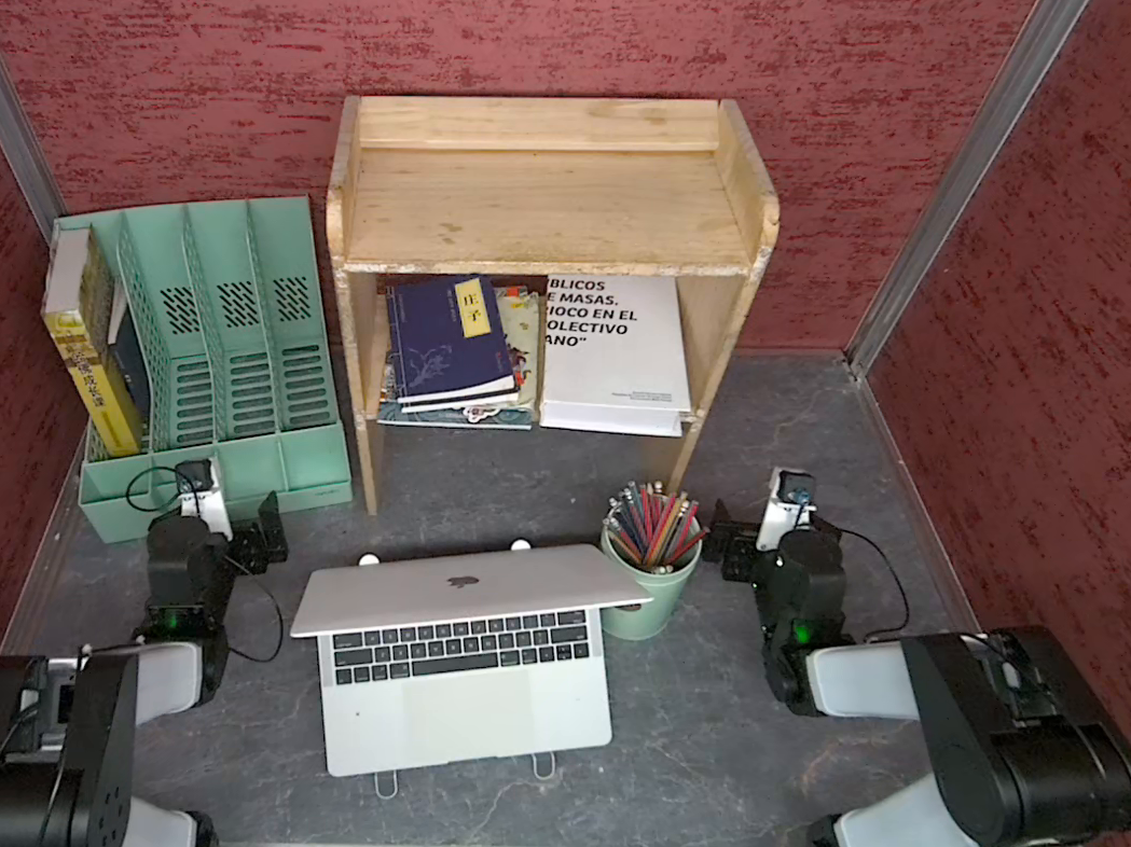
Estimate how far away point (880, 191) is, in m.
1.054
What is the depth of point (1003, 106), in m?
0.932
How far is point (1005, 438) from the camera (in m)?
0.948
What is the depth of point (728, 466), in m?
1.100
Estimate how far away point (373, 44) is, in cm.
89.5
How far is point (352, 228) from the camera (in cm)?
74.1
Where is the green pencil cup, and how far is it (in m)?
(629, 622), 0.916 m
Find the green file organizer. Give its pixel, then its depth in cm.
(229, 306), 117.3 cm
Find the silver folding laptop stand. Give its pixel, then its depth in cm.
(386, 785), 81.5 cm
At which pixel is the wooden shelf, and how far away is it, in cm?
(417, 185), 79.0 cm
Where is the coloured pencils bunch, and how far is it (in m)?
(660, 528), 0.878 m
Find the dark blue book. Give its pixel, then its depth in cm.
(447, 338), 90.8 cm
